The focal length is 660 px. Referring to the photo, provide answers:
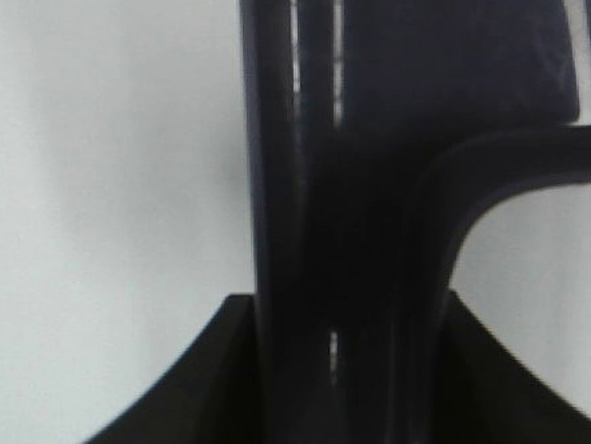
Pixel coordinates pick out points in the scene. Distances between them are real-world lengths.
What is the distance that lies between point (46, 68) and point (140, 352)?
0.233 feet

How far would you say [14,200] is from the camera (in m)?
0.153

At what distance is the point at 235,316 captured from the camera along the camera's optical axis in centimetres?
10.8

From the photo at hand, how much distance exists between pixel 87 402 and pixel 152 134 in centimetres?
7.4

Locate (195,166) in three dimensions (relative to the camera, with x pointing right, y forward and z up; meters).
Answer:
(-0.022, 0.147, 0.013)

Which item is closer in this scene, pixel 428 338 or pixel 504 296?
pixel 428 338

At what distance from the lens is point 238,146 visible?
145 mm

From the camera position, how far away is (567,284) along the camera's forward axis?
153 mm

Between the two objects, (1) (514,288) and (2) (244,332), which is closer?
(2) (244,332)

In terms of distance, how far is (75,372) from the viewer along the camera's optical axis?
17.1 centimetres

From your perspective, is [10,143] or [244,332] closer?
[244,332]

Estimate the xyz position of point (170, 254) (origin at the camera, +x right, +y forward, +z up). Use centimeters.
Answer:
(-2.9, 15.6, -0.7)

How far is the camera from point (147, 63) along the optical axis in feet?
0.453

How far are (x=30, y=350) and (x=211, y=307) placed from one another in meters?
0.046

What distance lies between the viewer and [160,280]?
159mm

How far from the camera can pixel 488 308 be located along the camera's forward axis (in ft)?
0.512

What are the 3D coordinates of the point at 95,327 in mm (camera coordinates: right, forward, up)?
(-48, 165, -25)

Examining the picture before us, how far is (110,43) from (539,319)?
11.5 centimetres

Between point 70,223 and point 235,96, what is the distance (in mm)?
49

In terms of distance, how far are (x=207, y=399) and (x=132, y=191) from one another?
0.075 metres

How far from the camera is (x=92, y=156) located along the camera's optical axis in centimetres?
14.7
